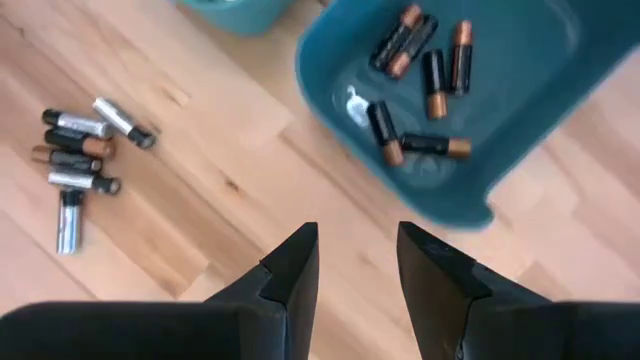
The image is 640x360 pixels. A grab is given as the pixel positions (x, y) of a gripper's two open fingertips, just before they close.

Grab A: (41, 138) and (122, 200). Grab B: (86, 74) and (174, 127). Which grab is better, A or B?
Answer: A

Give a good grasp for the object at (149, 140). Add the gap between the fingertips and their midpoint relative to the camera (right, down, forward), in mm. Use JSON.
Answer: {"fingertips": [[36, 136], [126, 203]], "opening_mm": 90, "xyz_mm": [-194, -11, 255]}

